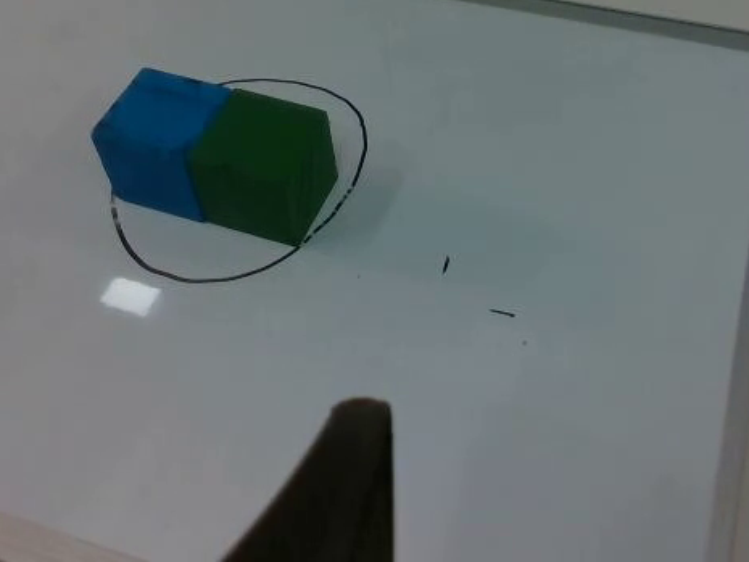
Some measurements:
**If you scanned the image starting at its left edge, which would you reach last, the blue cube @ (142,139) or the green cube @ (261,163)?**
The green cube.

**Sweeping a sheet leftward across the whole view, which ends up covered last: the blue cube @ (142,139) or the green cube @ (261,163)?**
The blue cube.

